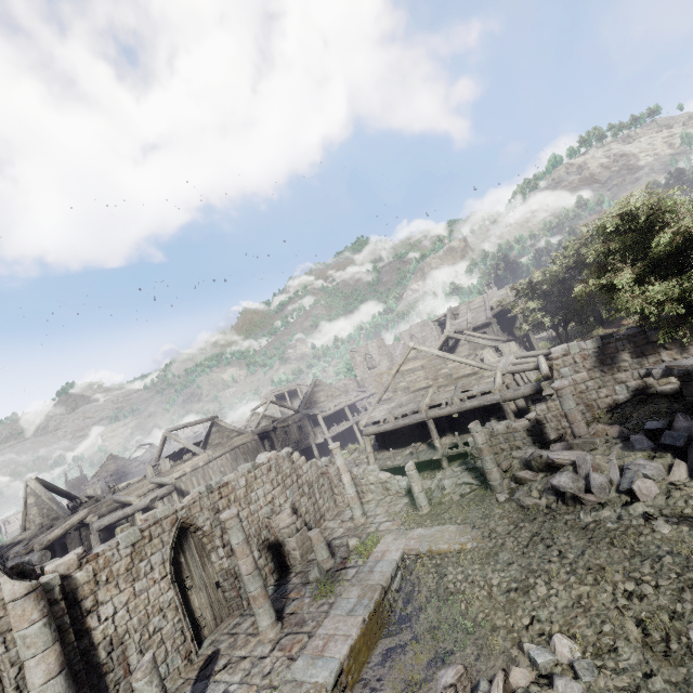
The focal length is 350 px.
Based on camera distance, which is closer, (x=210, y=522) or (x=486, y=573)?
(x=486, y=573)

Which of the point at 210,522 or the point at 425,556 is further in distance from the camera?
the point at 210,522

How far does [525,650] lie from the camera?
7.46 metres

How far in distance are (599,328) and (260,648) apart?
3790cm

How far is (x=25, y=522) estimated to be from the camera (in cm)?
2384

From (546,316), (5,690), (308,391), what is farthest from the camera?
(308,391)

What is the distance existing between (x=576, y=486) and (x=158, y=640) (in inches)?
536

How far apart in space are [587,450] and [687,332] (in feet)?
19.3

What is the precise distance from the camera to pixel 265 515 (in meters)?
15.4

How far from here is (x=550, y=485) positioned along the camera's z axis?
11.8 metres

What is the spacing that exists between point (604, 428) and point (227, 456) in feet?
84.8

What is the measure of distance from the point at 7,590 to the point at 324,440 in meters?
30.9

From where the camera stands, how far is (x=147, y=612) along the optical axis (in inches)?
416

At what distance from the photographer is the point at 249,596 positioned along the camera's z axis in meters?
10.9

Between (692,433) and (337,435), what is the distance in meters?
32.6

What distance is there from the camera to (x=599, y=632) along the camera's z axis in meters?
7.14

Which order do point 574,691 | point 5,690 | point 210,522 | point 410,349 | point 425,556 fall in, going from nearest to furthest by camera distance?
point 574,691, point 5,690, point 425,556, point 210,522, point 410,349

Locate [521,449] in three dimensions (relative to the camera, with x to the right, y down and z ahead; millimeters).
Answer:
(7913, 4679, 15680)

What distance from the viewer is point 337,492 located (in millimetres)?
20141

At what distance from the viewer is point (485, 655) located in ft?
25.8

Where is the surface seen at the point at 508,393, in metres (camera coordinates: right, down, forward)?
(8.35, 2.43, 17.88)

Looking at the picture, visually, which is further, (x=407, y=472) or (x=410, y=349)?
(x=410, y=349)

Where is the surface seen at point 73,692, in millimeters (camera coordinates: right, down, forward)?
(-6559, 8300, 8312)
